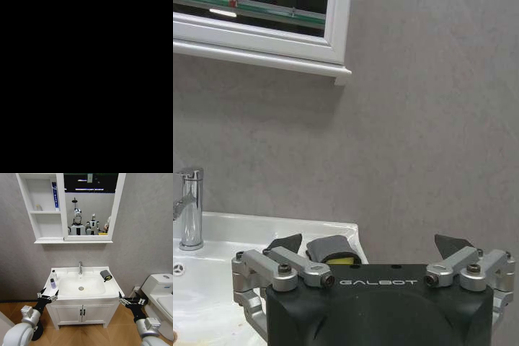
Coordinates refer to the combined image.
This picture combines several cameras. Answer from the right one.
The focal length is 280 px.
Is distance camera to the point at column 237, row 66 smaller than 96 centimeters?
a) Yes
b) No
a
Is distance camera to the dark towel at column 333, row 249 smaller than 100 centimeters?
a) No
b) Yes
b
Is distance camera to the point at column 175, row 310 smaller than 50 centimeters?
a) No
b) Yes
a
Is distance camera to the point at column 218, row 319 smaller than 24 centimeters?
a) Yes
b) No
b
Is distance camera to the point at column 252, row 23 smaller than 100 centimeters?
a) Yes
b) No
a
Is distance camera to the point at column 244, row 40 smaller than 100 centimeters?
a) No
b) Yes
b
